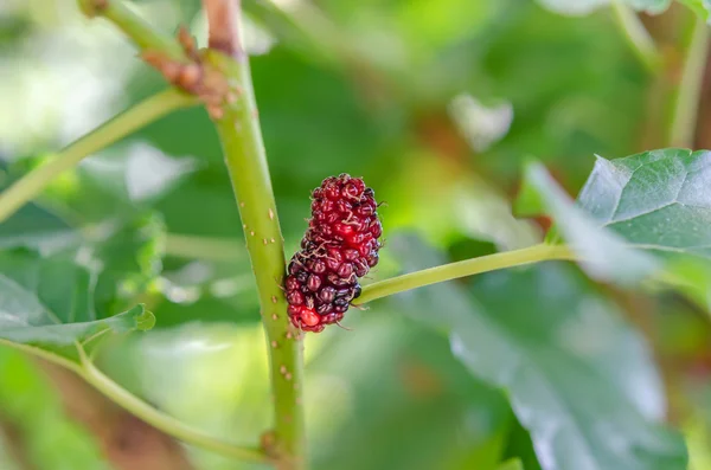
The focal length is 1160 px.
Can you estimate how wide the thick green branch located at 262,248 actually is, in cm?
Answer: 0.5 centimetres
For a two-finger grasp, how wide is the mulberry fruit located at 333,252, in cm?
Answer: 1.2 centimetres
Can I get the width of the green stem located at 463,270, in cm?
Answer: 0.2 centimetres
